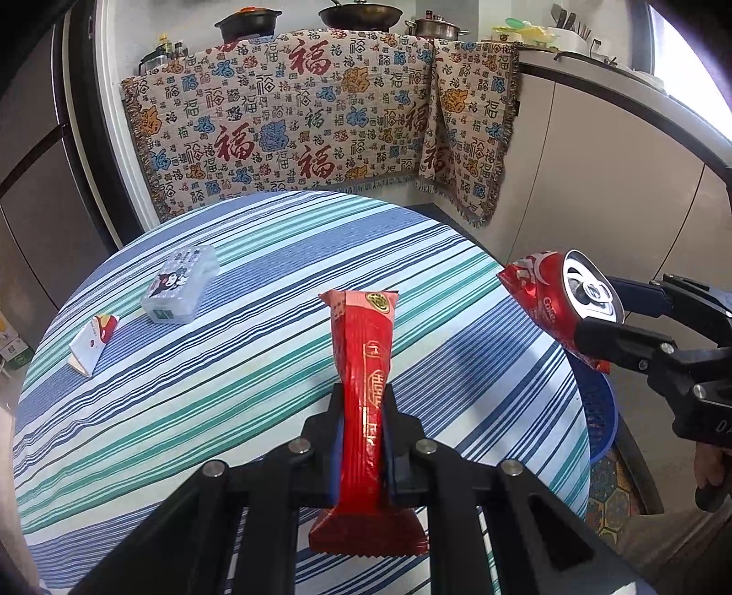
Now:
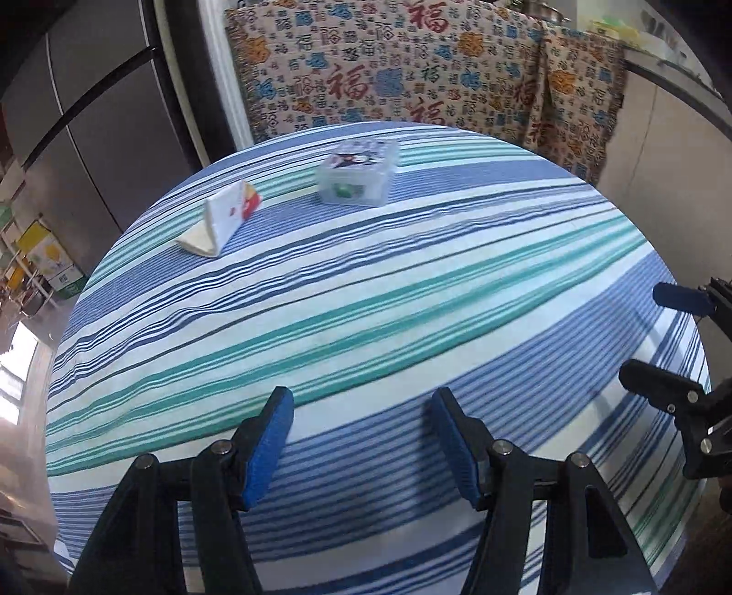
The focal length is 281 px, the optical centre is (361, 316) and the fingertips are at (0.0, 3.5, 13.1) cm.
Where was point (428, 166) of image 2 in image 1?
[249, 259]
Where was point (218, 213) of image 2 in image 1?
[80, 350]
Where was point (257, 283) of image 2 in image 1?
[109, 402]
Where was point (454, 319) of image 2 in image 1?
[214, 432]
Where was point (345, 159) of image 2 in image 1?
[161, 282]
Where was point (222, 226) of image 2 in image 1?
[86, 357]
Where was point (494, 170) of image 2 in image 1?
[317, 244]
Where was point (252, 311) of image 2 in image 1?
[108, 425]
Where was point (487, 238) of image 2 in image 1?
[265, 345]
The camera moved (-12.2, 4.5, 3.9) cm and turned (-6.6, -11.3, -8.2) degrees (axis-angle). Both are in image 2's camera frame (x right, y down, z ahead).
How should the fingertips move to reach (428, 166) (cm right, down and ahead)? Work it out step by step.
Match in image 1: (249, 259)
Lens distortion: too large to triangulate
Depth: about 25.1 cm
Right of the camera: about 6.9 cm
Down from the camera: about -15.2 cm
From the fingertips = (right, down, depth) - fingertips = (6.9, -15.2, 25.1) - (0.0, 3.5, 13.1) = (6.9, -18.7, 12.0) cm
Would closing now pinch that exact spot? no
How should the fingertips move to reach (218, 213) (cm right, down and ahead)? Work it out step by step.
Match in image 1: (80, 350)
Lens distortion: too large to triangulate
Depth: about 16.3 cm
Right of the camera: about -9.7 cm
Down from the camera: about -6.9 cm
From the fingertips = (right, down, depth) - fingertips = (-9.7, -6.9, 16.3) - (0.0, 3.5, 13.1) = (-9.7, -10.4, 3.2) cm
Would closing now pinch that exact spot? no
